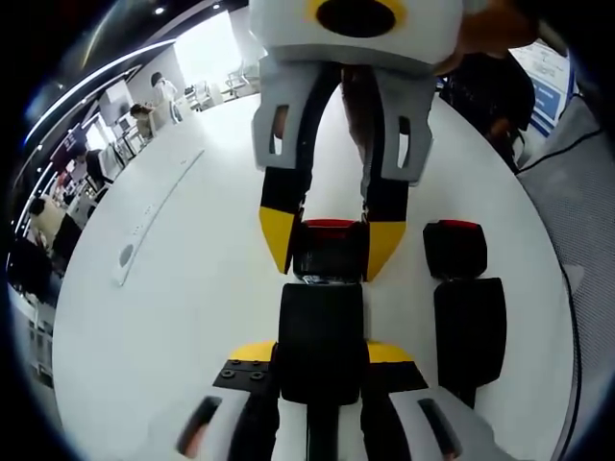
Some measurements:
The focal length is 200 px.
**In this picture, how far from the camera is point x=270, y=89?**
Depth: 8.0 cm.

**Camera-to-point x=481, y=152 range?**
I'd estimate 23.2 cm.

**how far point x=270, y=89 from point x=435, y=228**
About 14.3 cm apart.

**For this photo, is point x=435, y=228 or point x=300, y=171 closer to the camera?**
Point x=300, y=171.

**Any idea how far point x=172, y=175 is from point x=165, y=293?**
I'd say 26.0 cm.

